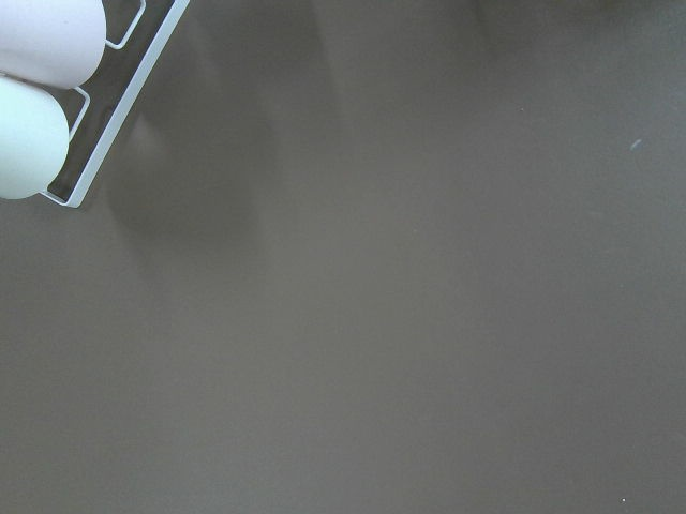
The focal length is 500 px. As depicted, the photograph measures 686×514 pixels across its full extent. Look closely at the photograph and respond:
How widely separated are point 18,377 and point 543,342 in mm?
409

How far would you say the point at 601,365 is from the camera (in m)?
0.351

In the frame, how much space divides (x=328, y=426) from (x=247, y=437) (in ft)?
0.207

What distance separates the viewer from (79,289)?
39.7 centimetres

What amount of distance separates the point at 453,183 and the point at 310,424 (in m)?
0.208

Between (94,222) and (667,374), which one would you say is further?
(94,222)

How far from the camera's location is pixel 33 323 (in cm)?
40.1

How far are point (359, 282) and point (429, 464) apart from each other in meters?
0.142

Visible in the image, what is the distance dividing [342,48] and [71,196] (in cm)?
24.1

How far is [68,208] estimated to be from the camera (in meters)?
0.401

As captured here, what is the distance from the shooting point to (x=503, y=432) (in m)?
0.357

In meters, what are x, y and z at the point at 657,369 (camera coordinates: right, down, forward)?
(0.219, 0.077, 0.346)

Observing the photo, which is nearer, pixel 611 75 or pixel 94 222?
pixel 611 75

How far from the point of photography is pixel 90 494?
391 millimetres

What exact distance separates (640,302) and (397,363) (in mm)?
176

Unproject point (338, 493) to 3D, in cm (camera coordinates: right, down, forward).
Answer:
(-0.4, 17.3, 36.9)

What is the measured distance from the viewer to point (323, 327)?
0.374m

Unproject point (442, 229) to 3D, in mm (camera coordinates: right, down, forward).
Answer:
(72, -22, 366)

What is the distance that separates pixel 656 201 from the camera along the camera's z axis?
1.148ft

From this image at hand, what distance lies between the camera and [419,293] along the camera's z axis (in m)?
0.367

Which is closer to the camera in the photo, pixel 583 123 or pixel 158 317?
pixel 583 123
